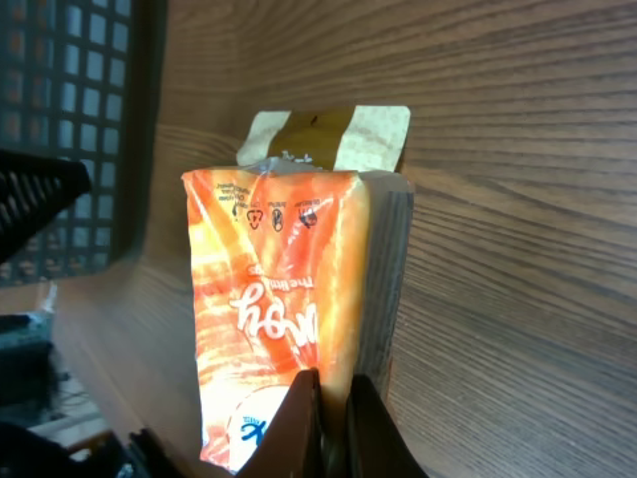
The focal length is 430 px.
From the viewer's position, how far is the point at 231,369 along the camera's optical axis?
0.128m

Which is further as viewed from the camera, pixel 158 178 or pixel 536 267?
pixel 158 178

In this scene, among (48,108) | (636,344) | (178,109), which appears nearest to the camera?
(636,344)

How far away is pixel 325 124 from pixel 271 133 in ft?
0.208

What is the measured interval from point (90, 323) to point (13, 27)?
1.403 feet

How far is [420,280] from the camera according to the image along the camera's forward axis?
10.31 inches

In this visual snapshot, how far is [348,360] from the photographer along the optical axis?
0.086 meters

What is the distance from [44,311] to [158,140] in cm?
54.2

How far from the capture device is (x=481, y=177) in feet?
0.768

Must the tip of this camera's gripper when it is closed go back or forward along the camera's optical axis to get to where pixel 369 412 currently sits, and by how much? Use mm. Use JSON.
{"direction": "back", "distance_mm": 21}

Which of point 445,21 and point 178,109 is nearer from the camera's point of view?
point 445,21

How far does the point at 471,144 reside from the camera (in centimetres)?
23.8

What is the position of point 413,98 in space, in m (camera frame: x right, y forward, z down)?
(0.060, 0.266, -0.087)

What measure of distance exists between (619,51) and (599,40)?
0.036ft

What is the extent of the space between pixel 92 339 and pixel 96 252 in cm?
24.8

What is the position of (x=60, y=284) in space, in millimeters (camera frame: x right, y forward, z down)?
(-455, 781, 81)

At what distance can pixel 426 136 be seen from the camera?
0.258m

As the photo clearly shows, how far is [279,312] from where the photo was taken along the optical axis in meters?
0.113

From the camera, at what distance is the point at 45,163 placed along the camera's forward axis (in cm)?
22.8

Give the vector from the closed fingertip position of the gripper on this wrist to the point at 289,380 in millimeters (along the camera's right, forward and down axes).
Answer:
(-12, 19, 3)

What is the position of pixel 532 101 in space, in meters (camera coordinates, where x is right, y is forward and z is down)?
(0.110, 0.215, -0.071)

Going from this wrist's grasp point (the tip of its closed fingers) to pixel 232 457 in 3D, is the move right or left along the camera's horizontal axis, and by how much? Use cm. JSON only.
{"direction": "left", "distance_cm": 3.0}

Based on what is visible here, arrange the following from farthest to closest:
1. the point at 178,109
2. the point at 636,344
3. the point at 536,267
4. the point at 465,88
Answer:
the point at 178,109, the point at 465,88, the point at 536,267, the point at 636,344

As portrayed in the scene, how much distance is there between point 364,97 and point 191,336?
0.303 m

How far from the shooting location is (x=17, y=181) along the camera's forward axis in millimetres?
215

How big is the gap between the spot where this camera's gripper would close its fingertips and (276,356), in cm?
2.7
